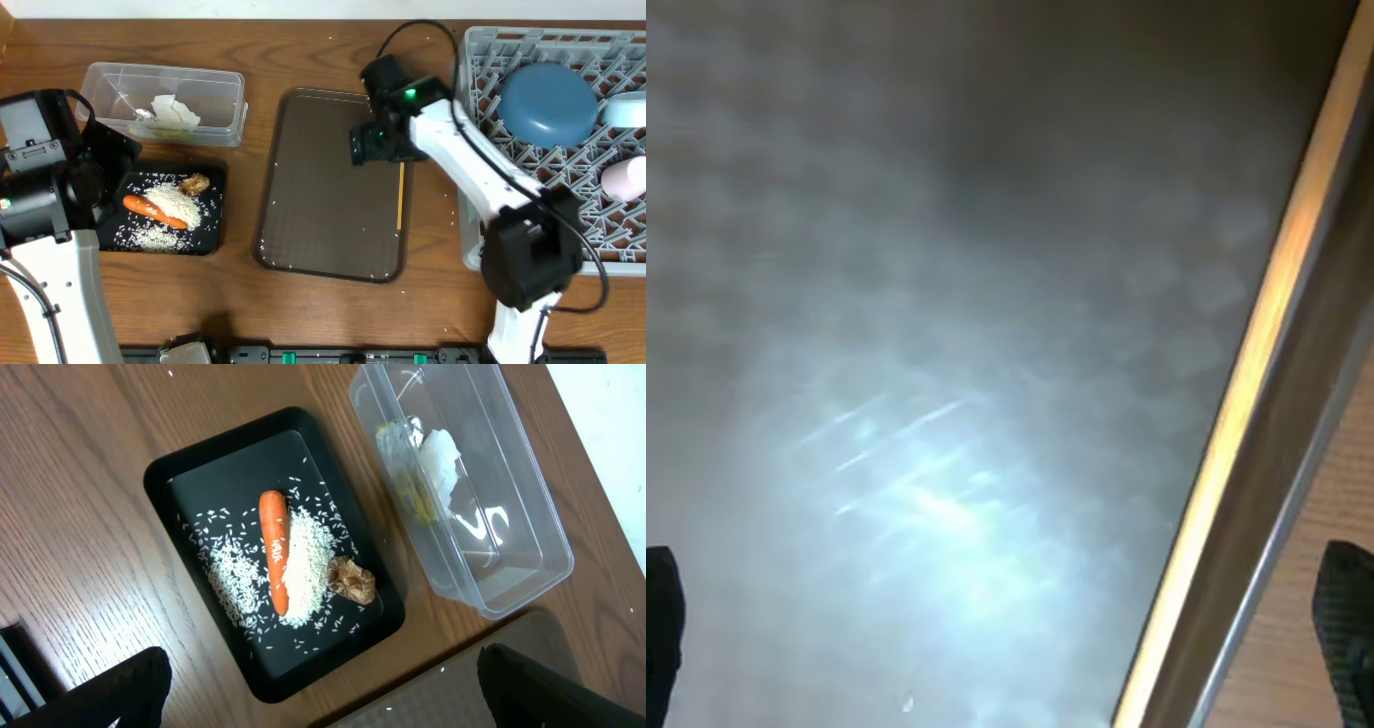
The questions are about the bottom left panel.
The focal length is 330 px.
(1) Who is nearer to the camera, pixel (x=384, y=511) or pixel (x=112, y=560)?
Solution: Pixel (x=112, y=560).
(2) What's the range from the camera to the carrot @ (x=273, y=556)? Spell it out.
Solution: Fourteen inches.
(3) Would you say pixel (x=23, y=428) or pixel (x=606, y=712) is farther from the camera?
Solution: Pixel (x=23, y=428).
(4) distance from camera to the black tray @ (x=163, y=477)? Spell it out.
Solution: Fourteen inches.
